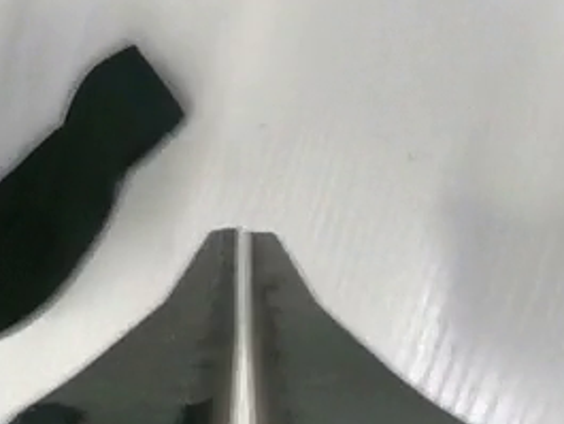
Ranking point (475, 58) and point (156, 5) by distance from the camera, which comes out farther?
Point (156, 5).
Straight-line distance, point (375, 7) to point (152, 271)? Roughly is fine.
About 124 mm.
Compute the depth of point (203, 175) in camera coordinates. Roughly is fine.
About 308 mm.
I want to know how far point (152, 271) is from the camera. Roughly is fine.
About 310 mm.
